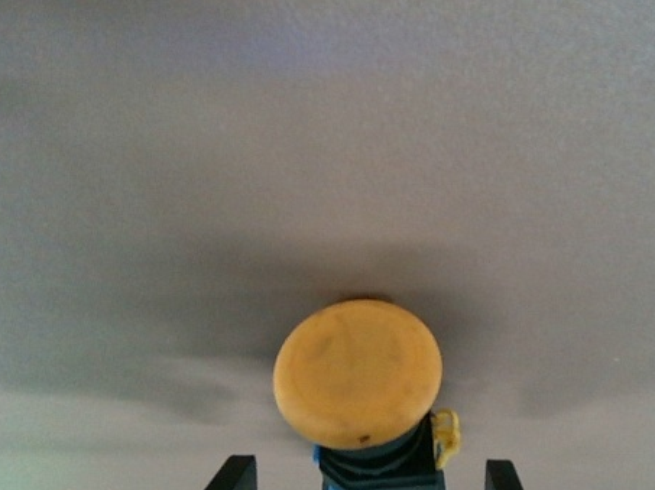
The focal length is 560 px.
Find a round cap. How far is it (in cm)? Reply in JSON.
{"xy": [357, 376], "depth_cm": 12.1}
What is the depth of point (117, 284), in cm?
13.0
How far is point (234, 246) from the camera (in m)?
0.12
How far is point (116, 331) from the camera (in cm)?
14.2
